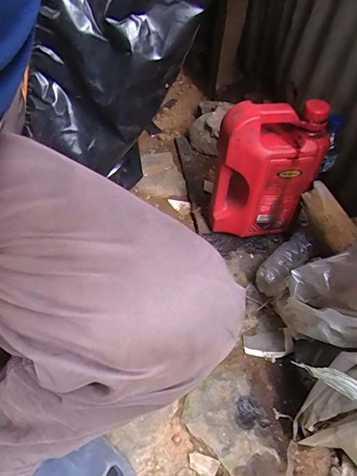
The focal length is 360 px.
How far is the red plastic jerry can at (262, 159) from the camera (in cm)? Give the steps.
Endpoints: (248, 100), (248, 236)
Real size ≈ 27.4 cm
Size in pixels = 236 − 100 = 136 px
Depth = focal length × real size ÷ size in pixels = 360 × 27.4 ÷ 136 = 72.5 cm
